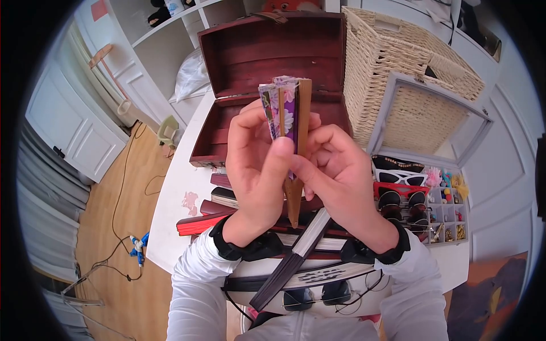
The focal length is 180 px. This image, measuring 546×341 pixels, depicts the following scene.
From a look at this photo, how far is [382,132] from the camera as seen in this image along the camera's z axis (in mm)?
297

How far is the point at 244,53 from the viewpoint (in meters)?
0.412

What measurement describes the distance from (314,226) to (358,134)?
22.8 cm

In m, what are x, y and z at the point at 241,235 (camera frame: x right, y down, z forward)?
(-0.049, 0.067, 0.190)

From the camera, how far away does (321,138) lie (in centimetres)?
16.0

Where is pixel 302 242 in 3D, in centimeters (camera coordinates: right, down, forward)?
(3.3, 11.1, 28.2)

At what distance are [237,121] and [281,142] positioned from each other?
44 millimetres

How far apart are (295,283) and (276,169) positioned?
0.253 m

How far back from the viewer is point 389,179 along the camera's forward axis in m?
0.339

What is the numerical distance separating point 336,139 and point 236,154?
9.1 centimetres

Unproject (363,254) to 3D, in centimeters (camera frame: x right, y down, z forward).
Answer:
(11.6, 11.2, 21.7)

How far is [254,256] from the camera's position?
243 millimetres

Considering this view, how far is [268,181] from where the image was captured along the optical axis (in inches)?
5.18

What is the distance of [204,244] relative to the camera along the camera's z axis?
0.214m

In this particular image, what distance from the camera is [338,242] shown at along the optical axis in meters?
0.294

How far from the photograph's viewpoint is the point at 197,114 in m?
0.539

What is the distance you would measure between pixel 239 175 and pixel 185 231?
0.285 meters

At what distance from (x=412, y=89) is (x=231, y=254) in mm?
393
